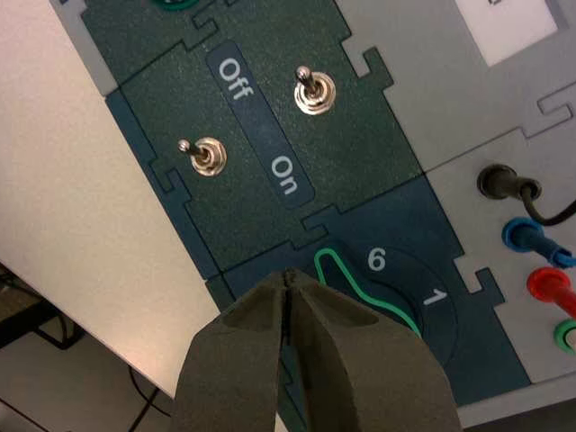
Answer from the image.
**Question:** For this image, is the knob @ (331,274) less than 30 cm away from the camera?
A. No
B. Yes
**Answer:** B

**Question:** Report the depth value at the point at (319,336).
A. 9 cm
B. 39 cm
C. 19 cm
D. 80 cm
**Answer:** A

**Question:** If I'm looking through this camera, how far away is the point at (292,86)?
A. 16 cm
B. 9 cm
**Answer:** A

